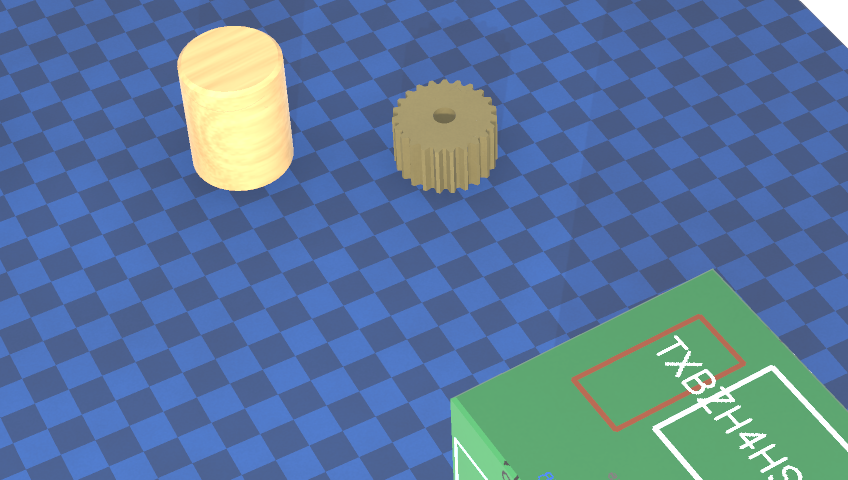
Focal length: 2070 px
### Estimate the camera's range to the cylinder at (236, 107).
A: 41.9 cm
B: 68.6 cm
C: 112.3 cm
B

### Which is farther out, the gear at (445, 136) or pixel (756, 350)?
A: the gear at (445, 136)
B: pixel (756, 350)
A

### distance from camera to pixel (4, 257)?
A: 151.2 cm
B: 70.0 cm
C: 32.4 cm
B

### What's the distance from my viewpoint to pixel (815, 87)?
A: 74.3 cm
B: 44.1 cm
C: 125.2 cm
A

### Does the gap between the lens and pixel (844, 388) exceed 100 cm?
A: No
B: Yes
A

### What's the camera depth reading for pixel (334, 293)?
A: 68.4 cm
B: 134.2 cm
A

